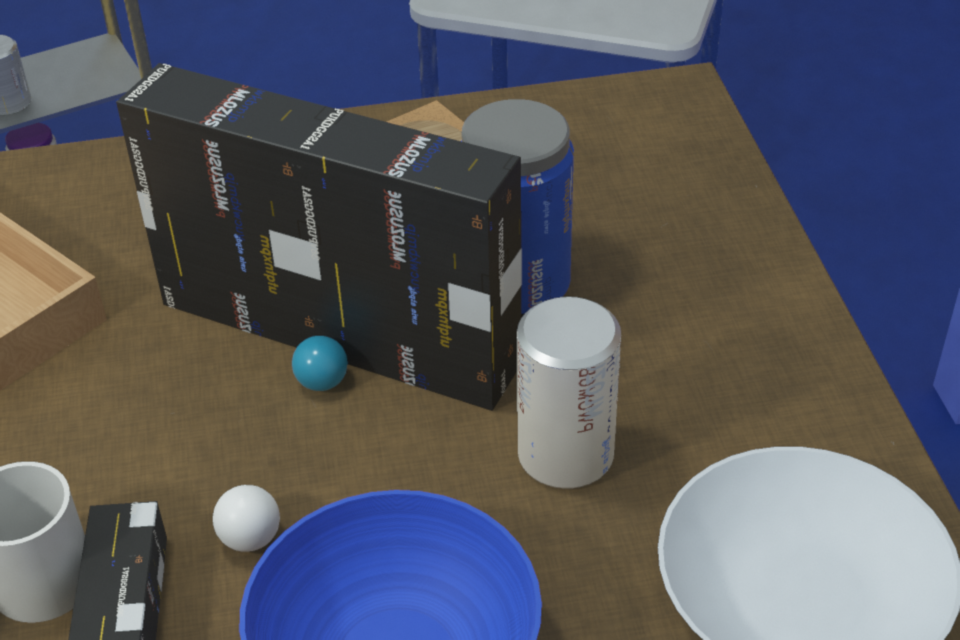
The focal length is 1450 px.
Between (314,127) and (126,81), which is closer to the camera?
(314,127)

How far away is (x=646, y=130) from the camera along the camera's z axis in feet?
4.199

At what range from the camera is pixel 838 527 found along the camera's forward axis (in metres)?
0.943

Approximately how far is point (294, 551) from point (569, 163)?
34.2cm

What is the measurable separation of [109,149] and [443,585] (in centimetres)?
57.0

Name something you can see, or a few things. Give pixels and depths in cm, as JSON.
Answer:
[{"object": "ball", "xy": [319, 363], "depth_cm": 102.8}, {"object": "can", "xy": [567, 391], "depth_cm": 91.3}]

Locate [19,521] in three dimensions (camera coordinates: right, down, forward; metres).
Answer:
(-0.297, 0.130, 0.937)

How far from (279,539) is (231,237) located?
25.2 cm

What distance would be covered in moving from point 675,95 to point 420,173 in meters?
0.458

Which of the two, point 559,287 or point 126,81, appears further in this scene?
point 126,81

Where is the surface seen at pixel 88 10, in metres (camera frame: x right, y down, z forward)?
(-0.823, -0.651, 3.051)

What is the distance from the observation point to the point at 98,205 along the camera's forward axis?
122.0 centimetres

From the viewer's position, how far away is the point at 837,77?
2808 mm

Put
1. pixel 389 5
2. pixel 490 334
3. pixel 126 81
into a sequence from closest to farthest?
pixel 490 334 < pixel 126 81 < pixel 389 5

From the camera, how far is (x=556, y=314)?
3.053 ft

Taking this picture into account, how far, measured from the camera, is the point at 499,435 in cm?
102.0

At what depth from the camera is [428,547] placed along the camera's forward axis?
36.13 inches

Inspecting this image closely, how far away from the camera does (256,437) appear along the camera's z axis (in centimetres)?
102.4
